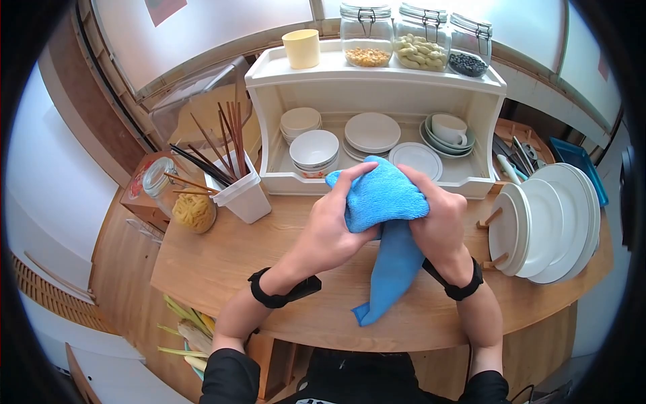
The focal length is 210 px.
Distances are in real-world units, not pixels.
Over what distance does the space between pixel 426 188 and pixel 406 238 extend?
9.2cm

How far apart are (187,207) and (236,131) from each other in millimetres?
225

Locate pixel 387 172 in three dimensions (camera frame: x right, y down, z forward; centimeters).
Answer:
(7.6, -3.1, 22.9)

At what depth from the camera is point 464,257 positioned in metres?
0.21

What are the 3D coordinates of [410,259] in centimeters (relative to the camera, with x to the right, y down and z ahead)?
(13.2, 8.9, 27.6)

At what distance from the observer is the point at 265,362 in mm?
552

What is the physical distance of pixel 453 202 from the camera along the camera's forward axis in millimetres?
186

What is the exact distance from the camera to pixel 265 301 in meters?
0.26

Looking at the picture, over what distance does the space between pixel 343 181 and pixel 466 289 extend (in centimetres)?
22.2

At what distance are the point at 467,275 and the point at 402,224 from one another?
0.12m

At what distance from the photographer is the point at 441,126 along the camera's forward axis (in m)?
0.46

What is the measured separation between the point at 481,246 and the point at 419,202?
334 mm

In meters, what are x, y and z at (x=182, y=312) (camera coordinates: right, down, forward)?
(-0.486, 0.395, 0.525)

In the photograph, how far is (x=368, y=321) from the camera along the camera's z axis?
310 mm

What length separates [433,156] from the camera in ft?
1.49

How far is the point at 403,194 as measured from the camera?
0.20 meters

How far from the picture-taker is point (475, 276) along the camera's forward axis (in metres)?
0.20
